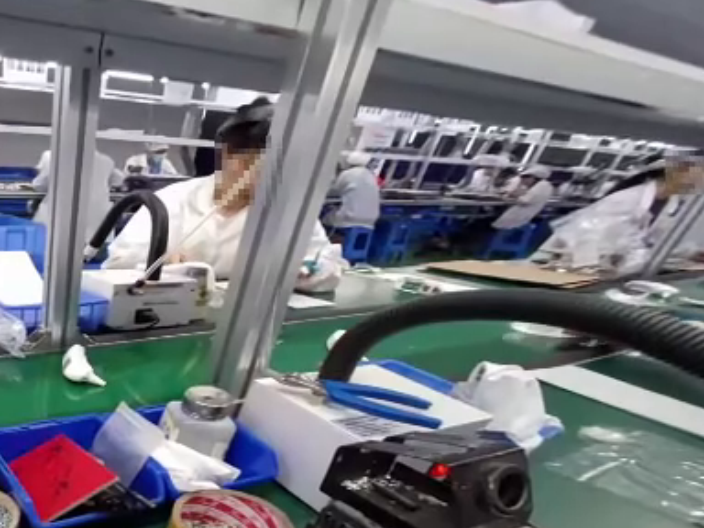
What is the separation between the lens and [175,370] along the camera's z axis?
976 mm

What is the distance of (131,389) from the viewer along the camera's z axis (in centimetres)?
95.9

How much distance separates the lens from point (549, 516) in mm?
627

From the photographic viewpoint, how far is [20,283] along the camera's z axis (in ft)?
2.954

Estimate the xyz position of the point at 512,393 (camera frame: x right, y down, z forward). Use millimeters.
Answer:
(141, 157, 625)

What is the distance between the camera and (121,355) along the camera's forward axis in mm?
898

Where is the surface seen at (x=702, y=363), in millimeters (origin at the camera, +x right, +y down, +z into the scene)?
(171, 77, 414)

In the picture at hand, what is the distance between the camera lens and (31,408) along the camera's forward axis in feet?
2.398

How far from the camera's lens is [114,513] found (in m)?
0.336

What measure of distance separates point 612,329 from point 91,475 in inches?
13.14

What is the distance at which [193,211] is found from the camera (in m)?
1.446

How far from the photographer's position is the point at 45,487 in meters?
0.342

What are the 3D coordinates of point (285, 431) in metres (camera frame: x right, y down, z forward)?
(-0.039, 0.180, 0.503)
